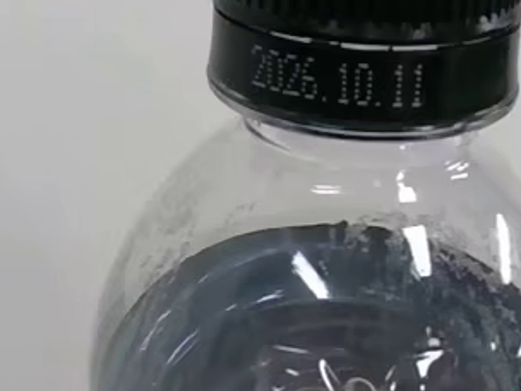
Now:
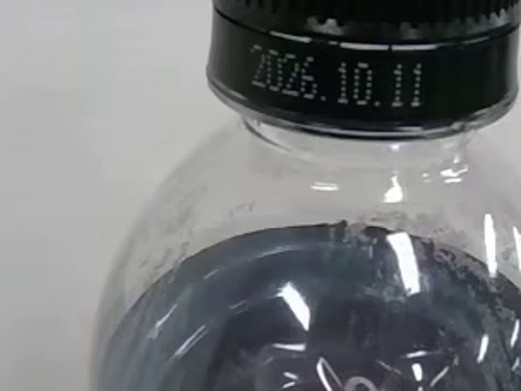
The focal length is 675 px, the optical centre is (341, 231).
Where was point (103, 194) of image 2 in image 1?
[153, 176]
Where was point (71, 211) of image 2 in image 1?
[130, 185]
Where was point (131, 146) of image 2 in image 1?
[176, 144]
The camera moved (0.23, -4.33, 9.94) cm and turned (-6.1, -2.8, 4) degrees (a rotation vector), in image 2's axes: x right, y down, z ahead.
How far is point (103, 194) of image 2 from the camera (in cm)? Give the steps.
Match in image 1: (153, 176)
Lens distortion: small
Without the rotation = (153, 176) rotated by (6.1, 2.8, -4) degrees = (180, 116)
Parallax in y = 116 − 194 = -78 px
Pixels from centre = 116 − 231 = -115 px
Depth = (focal length × move down − pixels from centre × move ahead) ÷ parallax = (675 × (-4.33) − (-115) × 9.94) ÷ (-78) = (-2922.75 − (-1143.1)) ÷ (-78) = -1779.65 ÷ (-78) = 22.8 cm
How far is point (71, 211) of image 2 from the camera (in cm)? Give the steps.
Match in image 1: (130, 185)
Lens distortion: small
Without the rotation = (130, 185) rotated by (6.1, 2.8, -4) degrees = (158, 127)
Parallax in x = 158 − 71 = 87 px
Pixels from centre = 158 − 341 = -183 px
Depth = (focal length × move right − pixels from centre × move ahead) ÷ parallax = (675 × 0.23 − (-183) × 9.94) ÷ 87 = (155.25 − (-1819.02)) ÷ 87 = 1974.27 ÷ 87 = 22.7 cm
